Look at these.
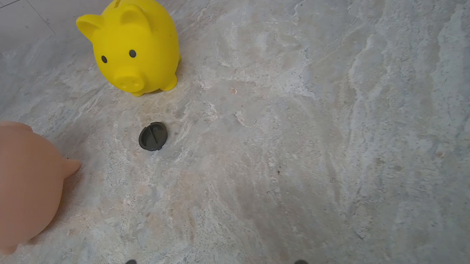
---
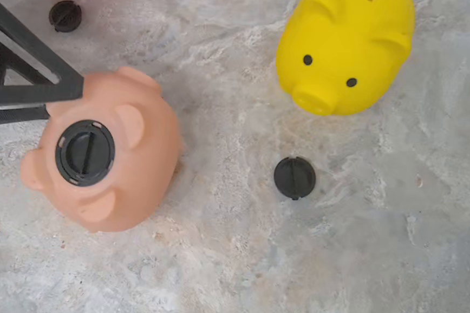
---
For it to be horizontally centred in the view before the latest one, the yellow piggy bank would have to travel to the right.
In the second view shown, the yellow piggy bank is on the right.
